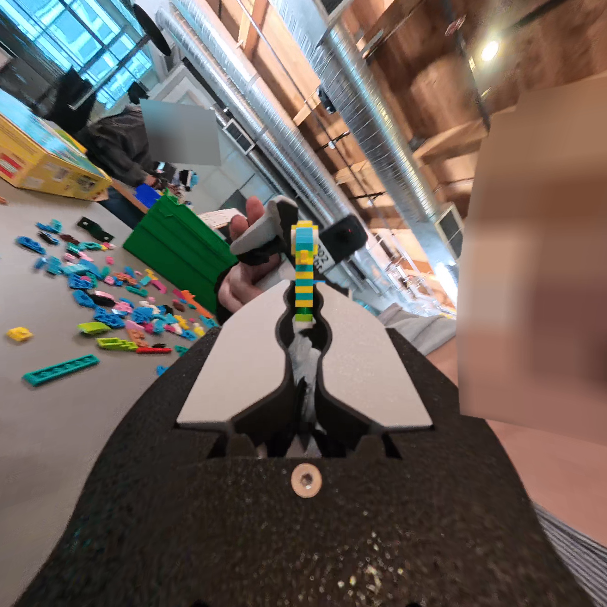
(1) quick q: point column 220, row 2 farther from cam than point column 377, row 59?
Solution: yes
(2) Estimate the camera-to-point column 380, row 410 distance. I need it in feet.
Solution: 0.2 feet
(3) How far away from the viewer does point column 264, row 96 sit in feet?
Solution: 13.2 feet
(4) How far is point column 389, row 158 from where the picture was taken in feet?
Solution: 8.7 feet
